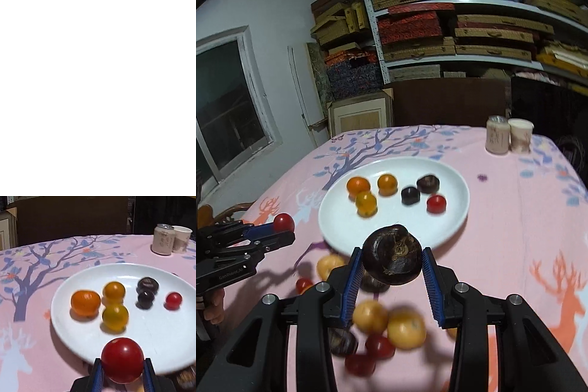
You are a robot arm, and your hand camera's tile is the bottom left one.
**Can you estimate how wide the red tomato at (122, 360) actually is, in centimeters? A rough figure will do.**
3 cm or so.

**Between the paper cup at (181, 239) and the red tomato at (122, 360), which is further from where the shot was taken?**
That would be the paper cup.

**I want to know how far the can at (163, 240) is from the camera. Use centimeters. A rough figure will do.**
Around 48 cm.

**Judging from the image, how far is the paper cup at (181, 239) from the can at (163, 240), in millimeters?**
Roughly 75 mm.

